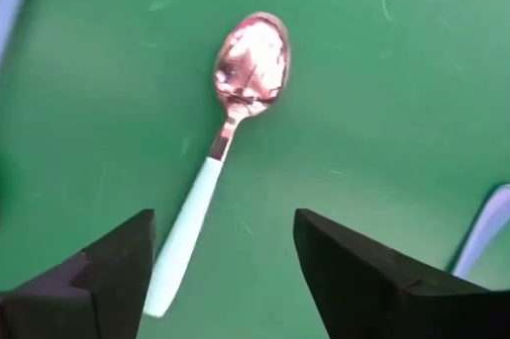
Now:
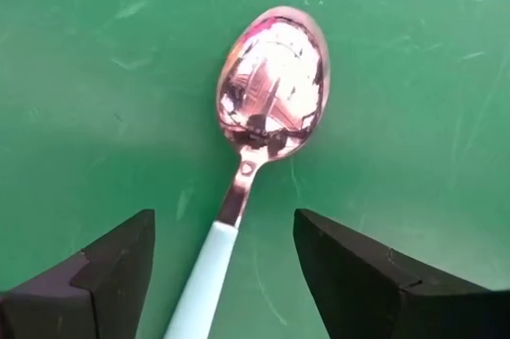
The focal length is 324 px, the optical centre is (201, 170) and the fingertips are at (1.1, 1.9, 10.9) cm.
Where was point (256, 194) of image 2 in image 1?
[236, 140]
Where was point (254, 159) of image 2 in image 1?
[236, 116]
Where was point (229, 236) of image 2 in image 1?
[216, 168]
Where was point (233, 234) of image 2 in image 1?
[219, 167]
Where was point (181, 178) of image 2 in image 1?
[185, 126]
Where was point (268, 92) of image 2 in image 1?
[249, 71]
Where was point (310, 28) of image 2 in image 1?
[280, 27]
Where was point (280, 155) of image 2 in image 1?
[254, 114]
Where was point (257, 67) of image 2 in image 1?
[243, 53]
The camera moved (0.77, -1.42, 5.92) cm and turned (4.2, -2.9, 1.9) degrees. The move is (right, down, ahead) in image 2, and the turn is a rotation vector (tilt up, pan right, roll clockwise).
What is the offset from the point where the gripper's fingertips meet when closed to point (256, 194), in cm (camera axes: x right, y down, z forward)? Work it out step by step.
In image 1: (236, 140)
Lens distortion: small
Corrected for the turn = (236, 140) rotated by (-4.2, 2.9, -1.9) degrees = (252, 162)
Parallax in y = 162 - 194 = -32 px
Pixels from centre = 162 - 170 = -8 px
Depth = (focal length * move down - pixels from centre * move ahead) / parallax = (324 * (-1.42) - (-8) * 5.92) / (-32) = (-460.08 - (-47.36)) / (-32) = -412.72 / (-32) = 12.9 cm
Right of the camera = (x - centre x) * depth / focal length = (256 - 201) * 12.9 / 324 = 2.2 cm
Down from the camera = (y - centre y) * depth / focal length = (194 - 170) * 12.9 / 324 = 1.0 cm
Offset = (right, down, depth) - fingertips = (2.2, 1.0, 12.9) - (1.1, 1.9, 10.9) = (1.1, -0.9, 2.0) cm
Between the fingers? no
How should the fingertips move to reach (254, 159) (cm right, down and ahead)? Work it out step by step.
In image 1: (236, 116)
Lens distortion: small, but the point shifts too little to triangulate reliably
Estimated depth: about 11.8 cm
Right of the camera = (x - centre x) * depth / focal length = (254 - 201) * 11.8 / 324 = 1.9 cm
Down from the camera = (y - centre y) * depth / focal length = (159 - 170) * 11.8 / 324 = -0.4 cm
Offset = (right, down, depth) - fingertips = (1.9, -0.4, 11.8) - (1.1, 1.9, 10.9) = (0.8, -2.3, 0.9) cm
Between the fingers? no
